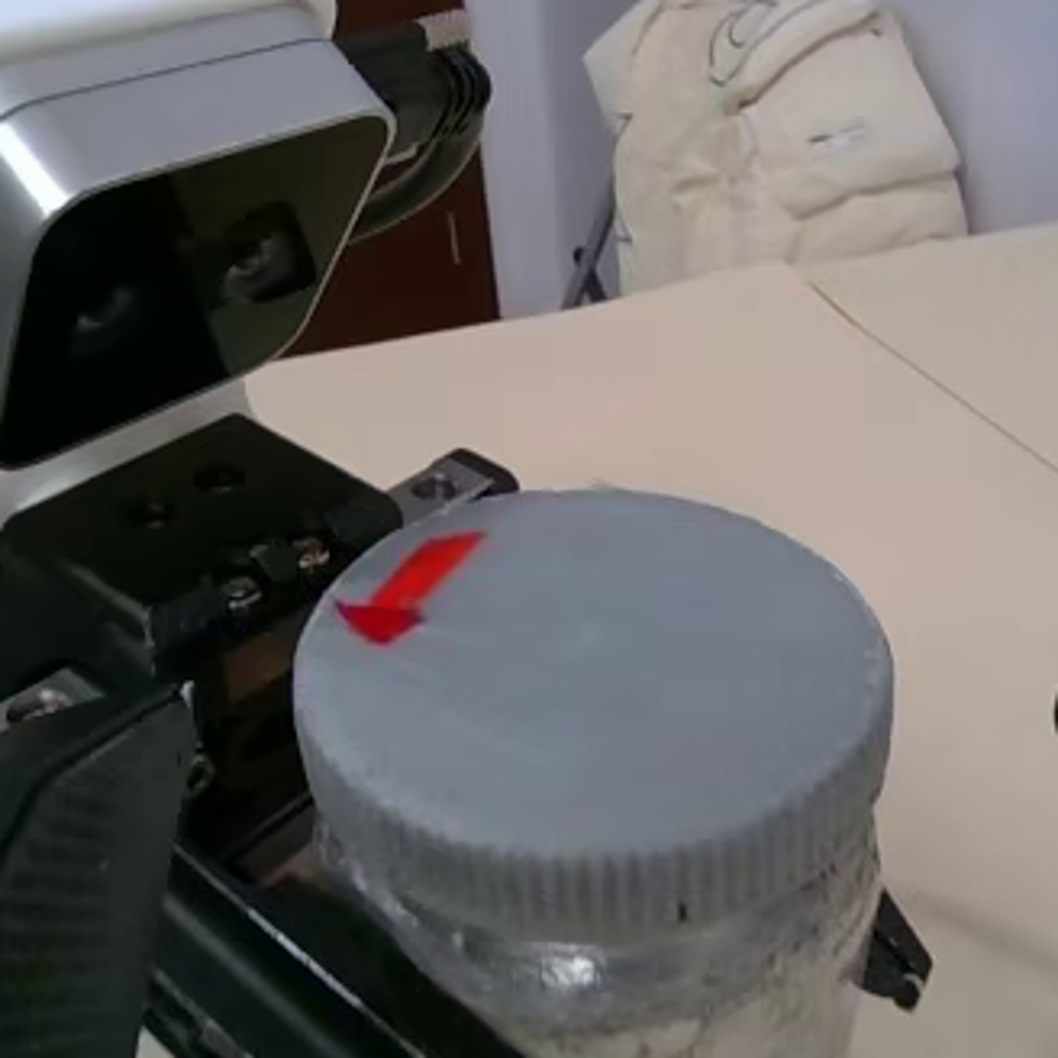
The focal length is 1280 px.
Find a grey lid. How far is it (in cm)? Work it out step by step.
Location: (624, 737)
Edge pixels: (298, 714), (891, 714)
Apparent size = 891 - 298 = 593 px
Actual size ~ 4.7 cm
Depth = focal length * actual size / apparent size = 1280 * 4.7 / 593 = 10.1 cm
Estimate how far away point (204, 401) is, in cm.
16.0
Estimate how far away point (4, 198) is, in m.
0.10
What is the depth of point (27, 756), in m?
0.08
